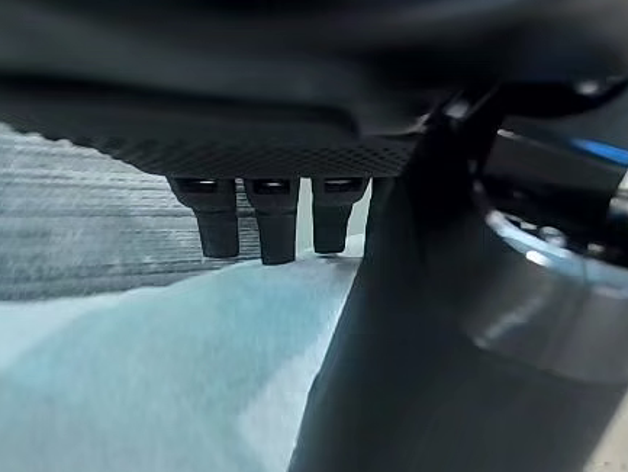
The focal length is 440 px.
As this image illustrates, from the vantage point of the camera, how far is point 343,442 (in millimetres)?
79

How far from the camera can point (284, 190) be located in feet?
0.40

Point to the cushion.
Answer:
[60,410]

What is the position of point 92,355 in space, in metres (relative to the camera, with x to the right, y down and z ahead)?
(-0.078, 0.042, 0.159)

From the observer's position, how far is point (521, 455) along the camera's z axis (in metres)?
0.07

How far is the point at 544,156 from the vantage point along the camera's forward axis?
0.182ft

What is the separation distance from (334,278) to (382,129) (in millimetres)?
81

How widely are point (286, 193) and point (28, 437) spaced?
4.69 inches

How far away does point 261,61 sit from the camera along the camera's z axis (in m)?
0.05

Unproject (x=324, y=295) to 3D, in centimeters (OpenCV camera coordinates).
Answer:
(0.3, 2.0, 14.6)

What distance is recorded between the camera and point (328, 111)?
6.6cm

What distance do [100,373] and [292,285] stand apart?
74mm

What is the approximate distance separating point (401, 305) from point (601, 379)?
2.9 centimetres

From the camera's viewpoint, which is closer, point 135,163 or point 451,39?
point 451,39

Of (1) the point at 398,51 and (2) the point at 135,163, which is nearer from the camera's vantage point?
(1) the point at 398,51

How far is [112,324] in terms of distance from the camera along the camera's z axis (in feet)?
0.53

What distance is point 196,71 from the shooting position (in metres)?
0.06
